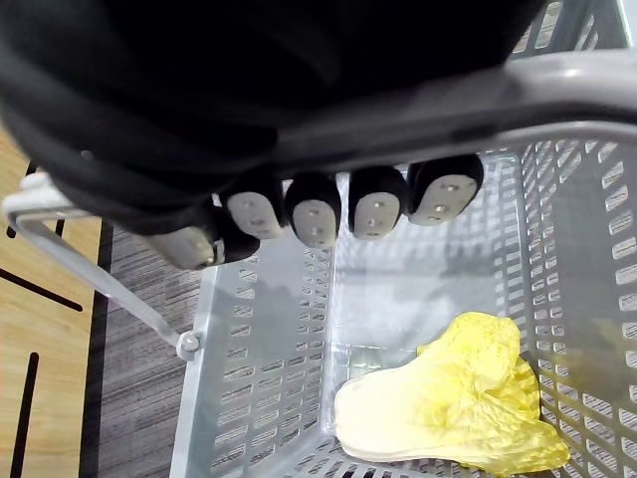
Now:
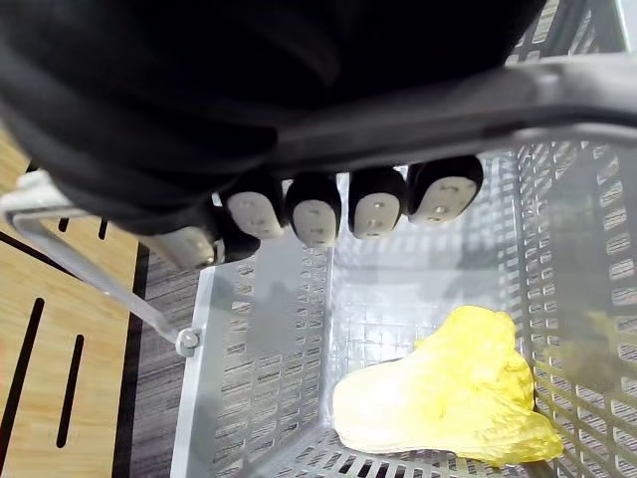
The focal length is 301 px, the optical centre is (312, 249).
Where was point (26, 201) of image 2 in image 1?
on the gripper
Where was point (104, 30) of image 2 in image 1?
on the gripper
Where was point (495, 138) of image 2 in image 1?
on the gripper
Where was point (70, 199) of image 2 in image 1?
on the gripper
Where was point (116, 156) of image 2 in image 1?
on the gripper
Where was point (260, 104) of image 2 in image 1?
on the gripper
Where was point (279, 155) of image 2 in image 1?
on the gripper
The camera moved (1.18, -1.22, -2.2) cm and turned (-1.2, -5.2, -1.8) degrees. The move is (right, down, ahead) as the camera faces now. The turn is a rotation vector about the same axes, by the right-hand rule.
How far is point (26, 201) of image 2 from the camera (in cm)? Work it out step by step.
In image 1: it moves with the camera, so can't triangulate
Depth by eye ≈ 9.4 cm
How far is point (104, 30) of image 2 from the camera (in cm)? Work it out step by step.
In image 1: it moves with the camera, so can't triangulate
Depth by eye ≈ 3.9 cm
